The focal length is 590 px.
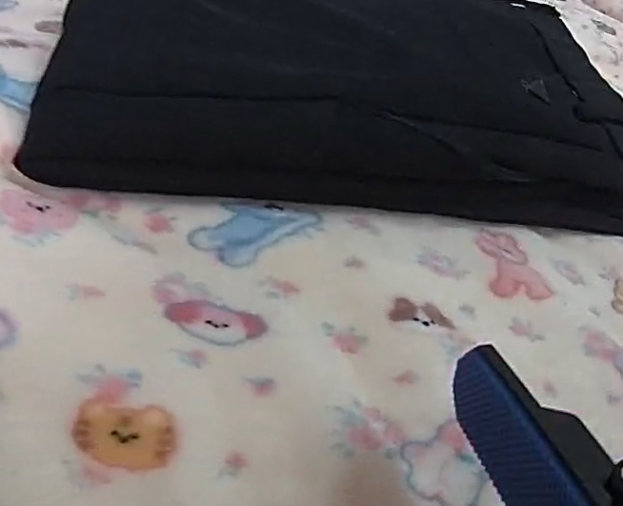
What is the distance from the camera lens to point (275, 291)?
17.7cm

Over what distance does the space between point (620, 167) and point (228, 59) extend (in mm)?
205

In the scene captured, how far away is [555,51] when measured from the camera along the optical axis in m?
0.348

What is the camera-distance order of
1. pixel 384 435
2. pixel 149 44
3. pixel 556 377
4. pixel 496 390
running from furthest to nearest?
pixel 149 44 → pixel 556 377 → pixel 384 435 → pixel 496 390

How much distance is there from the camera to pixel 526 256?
237mm

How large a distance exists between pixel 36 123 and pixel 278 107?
8.8 centimetres

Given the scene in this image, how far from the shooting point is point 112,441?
0.118 meters

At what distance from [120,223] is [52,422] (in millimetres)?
83

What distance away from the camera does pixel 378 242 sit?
213mm

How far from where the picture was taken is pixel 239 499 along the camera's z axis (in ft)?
0.382

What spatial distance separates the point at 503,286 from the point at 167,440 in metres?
0.141

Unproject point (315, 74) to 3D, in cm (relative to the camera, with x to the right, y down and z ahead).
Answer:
(0.3, -7.0, 22.5)

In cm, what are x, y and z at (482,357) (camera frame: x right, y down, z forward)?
(3.4, 2.1, 11.2)

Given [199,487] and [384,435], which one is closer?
[199,487]

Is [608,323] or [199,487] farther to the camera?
[608,323]

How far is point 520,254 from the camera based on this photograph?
0.236 m

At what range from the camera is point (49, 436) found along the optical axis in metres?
0.114

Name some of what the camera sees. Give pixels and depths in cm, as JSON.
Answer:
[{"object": "blanket", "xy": [123, 333], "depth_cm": 14.2}, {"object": "pants", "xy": [342, 103], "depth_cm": 22.1}]
